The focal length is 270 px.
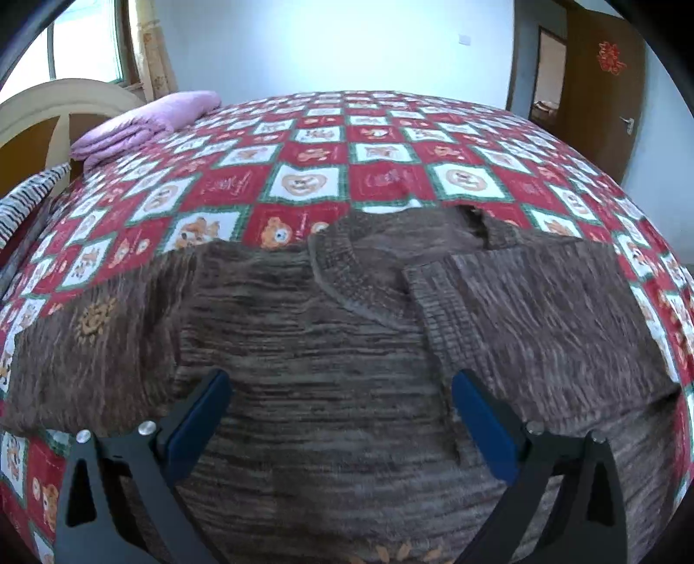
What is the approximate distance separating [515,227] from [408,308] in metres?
0.133

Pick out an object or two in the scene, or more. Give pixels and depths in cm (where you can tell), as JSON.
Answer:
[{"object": "brown knit sweater", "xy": [325, 347], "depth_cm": 14.0}, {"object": "folded pink blanket", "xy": [143, 126], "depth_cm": 53.3}, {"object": "striped pillow", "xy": [26, 200]}, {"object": "brown door", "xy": [603, 87]}, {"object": "cream headboard", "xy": [52, 100]}]

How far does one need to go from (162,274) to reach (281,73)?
1.948 metres

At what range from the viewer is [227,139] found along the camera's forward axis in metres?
0.430

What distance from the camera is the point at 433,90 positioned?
143.5 cm

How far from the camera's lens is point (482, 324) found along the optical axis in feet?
0.460

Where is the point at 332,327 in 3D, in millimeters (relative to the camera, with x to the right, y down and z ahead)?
(-3, 18, 148)

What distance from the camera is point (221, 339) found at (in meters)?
0.137

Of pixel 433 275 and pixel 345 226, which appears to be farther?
pixel 345 226

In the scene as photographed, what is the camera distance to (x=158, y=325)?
13.9 centimetres

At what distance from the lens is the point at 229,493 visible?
0.089 metres

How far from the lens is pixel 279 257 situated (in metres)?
0.187

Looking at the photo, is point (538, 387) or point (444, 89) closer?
point (538, 387)

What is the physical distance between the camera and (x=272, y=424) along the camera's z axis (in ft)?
0.371

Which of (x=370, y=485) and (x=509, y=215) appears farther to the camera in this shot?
(x=509, y=215)

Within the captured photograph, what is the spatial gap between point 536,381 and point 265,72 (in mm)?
2108

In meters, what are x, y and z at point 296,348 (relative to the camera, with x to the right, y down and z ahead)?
(-0.023, 0.029, 0.140)

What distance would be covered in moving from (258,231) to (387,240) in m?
0.111
